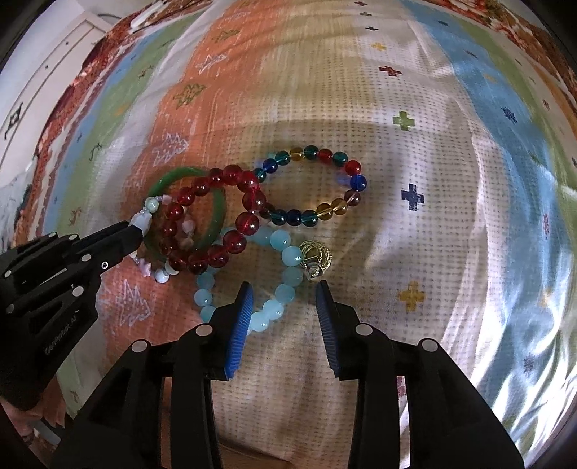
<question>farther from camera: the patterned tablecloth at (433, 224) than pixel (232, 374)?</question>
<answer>Yep</answer>
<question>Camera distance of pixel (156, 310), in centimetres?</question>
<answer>13.0 centimetres</answer>
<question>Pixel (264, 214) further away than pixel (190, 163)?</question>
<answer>Nope</answer>
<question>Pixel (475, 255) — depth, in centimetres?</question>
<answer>9.6 centimetres</answer>
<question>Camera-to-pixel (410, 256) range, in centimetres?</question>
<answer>10.6 centimetres</answer>
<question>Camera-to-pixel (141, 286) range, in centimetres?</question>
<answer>13.7 centimetres</answer>
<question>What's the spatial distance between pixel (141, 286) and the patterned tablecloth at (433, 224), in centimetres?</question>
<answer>20.0 centimetres</answer>
